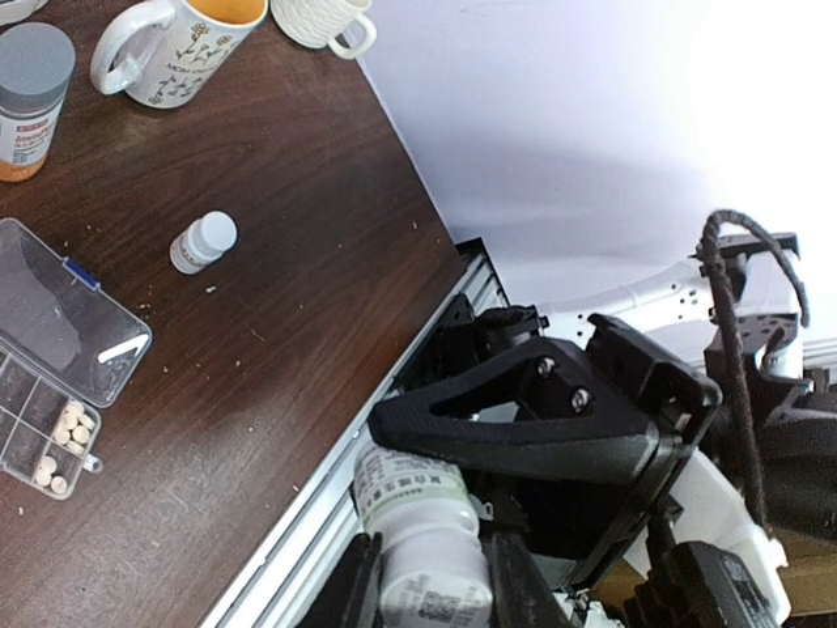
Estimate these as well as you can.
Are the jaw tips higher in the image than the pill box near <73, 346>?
No.
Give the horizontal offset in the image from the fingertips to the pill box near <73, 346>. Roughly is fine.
Looks like 24 centimetres to the left.
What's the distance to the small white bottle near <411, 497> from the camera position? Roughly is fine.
Around 10 centimetres.
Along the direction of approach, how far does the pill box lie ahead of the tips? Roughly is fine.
Around 13 centimetres to go.
